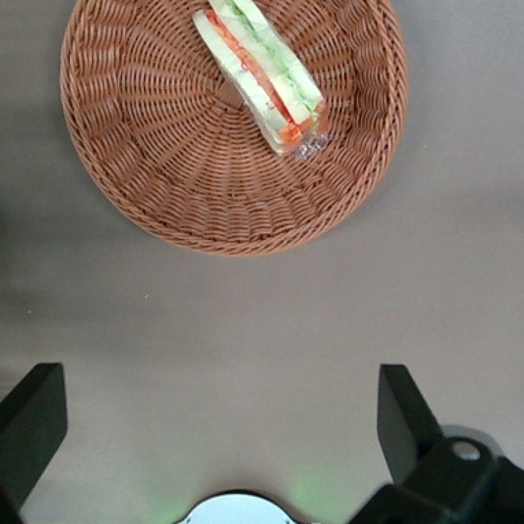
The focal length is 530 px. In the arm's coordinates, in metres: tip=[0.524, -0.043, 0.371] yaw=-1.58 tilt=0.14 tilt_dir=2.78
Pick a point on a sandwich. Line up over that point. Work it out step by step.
Sandwich: pixel (258, 69)
Spot straight below the gripper: (268, 145)
Error right in the picture ≈ -0.004 m
Error up in the picture ≈ 0.076 m
Picture right, in the arm's axes = (cos(yaw), sin(yaw)) = (cos(-1.58), sin(-1.58)) = (-0.009, -1.000)
Picture up, in the arm's axes = (-sin(yaw), cos(yaw)) = (1.000, -0.009)
Move = error right · picture right + error up · picture up = -0.004 · (-0.009, -1.000) + 0.076 · (1.000, -0.009) = (0.076, 0.003) m
Target = tip + move = (0.524, -0.043) + (0.076, 0.003) = (0.600, -0.040) m
Distance to move = √(0.076² + 0.003²) = 0.076 m
Lined up before the move (within 0.02 m)? 0.076 ≥ 0.02, so no
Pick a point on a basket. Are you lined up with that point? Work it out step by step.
Basket: pixel (139, 141)
Spot straight below the gripper: (268, 145)
Error right in the picture ≈ -0.124 m
Error up in the picture ≈ 0.004 m
Picture right, in the arm's axes = (cos(yaw), sin(yaw)) = (cos(-1.58), sin(-1.58)) = (-0.009, -1.000)
Picture up, in the arm's axes = (-sin(yaw), cos(yaw)) = (1.000, -0.009)
Move = error right · picture right + error up · picture up = -0.124 · (-0.009, -1.000) + 0.004 · (1.000, -0.009) = (0.005, 0.124) m
Target = tip + move = (0.524, -0.043) + (0.005, 0.124) = (0.529, 0.081) m
Distance to move = √(0.005² + 0.124²) = 0.124 m
Lined up (within 0.02 m)? 0.124 ≥ 0.02, so no
